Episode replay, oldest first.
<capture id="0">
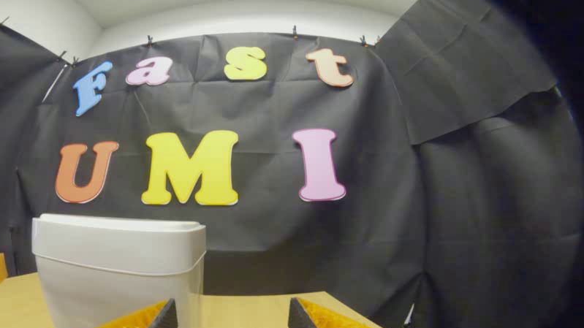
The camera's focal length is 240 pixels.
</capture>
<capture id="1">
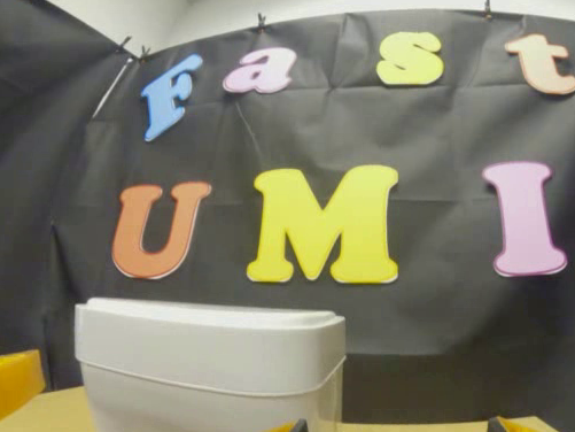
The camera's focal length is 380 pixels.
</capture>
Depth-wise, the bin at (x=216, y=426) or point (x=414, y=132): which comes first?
bin at (x=216, y=426)
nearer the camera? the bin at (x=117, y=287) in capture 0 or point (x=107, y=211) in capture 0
bin at (x=117, y=287) in capture 0
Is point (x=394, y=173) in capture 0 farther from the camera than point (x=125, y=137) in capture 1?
No
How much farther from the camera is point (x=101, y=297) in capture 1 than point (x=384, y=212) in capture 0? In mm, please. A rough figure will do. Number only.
193
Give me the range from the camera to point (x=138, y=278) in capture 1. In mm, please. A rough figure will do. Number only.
959
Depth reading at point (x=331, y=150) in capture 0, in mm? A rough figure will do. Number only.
822
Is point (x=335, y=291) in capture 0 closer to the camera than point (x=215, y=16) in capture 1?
Yes
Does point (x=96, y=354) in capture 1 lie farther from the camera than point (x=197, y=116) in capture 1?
No
